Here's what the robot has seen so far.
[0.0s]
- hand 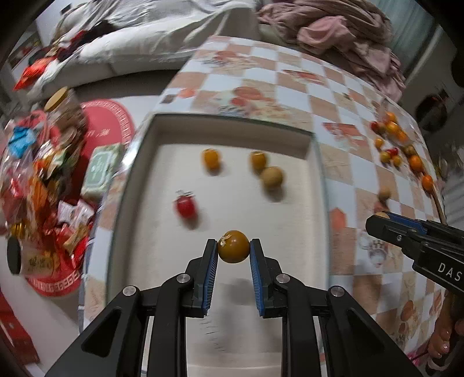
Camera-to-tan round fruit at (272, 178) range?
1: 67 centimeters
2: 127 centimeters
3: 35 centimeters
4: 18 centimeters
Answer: 4: 18 centimeters
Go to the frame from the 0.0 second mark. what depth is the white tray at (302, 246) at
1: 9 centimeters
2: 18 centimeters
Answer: 2: 18 centimeters
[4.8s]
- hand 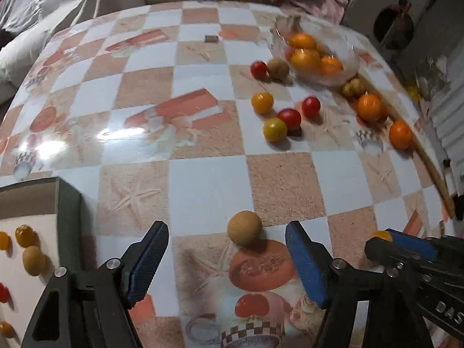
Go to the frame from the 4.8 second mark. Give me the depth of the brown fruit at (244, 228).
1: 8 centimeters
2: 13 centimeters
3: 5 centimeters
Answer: 2: 13 centimeters
